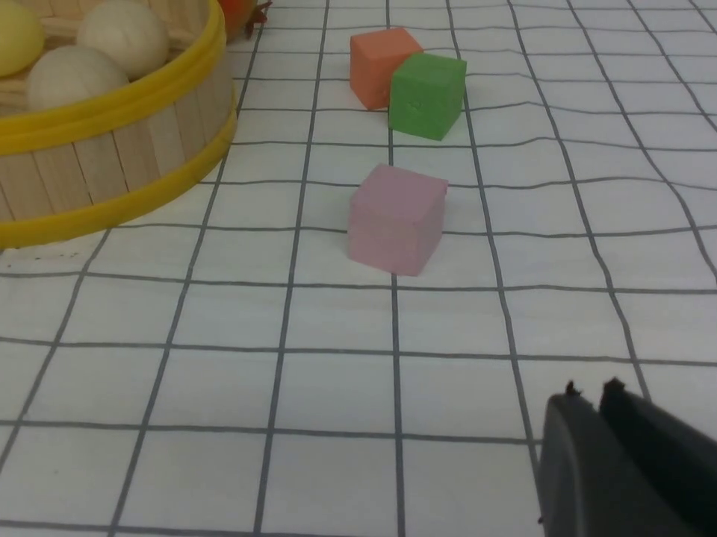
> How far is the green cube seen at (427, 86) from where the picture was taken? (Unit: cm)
The camera is 39 cm from the green cube seen at (427, 86).
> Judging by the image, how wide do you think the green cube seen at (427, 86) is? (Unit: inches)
I'd put it at 2 in.
